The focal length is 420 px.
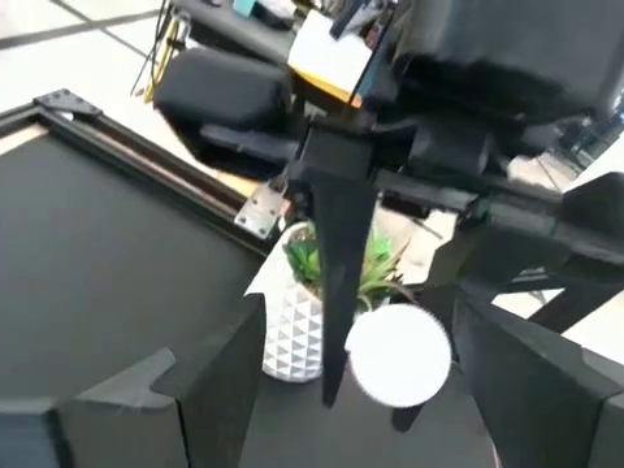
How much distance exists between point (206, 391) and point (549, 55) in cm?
9.1

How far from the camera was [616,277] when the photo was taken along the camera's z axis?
0.151 metres

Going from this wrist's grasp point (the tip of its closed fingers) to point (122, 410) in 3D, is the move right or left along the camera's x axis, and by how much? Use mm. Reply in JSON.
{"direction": "left", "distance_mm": 33}

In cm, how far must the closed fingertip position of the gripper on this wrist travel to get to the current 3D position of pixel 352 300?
2.2

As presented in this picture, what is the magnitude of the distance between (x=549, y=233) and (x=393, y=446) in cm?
40.9

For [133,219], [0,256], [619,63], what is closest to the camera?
[619,63]

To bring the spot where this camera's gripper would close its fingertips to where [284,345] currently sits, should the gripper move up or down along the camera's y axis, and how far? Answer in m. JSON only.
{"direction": "down", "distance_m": 0.089}

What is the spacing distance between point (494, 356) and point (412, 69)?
7.3 cm

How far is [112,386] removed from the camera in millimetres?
62

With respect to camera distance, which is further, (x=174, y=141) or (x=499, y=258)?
(x=174, y=141)

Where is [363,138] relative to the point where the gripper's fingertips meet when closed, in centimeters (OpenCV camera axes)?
(0.3, -5.0, 2.3)

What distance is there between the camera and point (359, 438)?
1.453 ft

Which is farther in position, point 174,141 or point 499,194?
point 174,141

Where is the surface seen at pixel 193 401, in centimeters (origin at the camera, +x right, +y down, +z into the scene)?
(-1.7, 2.5, 6.2)

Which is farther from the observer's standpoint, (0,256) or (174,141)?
(174,141)

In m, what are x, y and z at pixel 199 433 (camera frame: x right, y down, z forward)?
(-0.017, 0.031, 0.065)

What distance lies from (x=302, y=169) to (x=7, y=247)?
0.398 m

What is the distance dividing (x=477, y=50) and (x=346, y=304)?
0.079 m

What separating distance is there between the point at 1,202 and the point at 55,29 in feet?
7.748

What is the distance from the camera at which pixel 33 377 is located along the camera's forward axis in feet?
1.101

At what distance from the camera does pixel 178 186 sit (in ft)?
1.865

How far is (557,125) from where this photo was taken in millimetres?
128

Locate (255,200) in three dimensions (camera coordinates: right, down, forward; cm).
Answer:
(-8.2, -4.8, 62.0)

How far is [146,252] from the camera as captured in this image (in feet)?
1.576

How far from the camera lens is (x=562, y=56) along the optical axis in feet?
0.276

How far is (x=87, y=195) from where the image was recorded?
0.497 meters

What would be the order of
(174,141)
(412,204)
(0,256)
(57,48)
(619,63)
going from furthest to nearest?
(57,48), (174,141), (0,256), (412,204), (619,63)
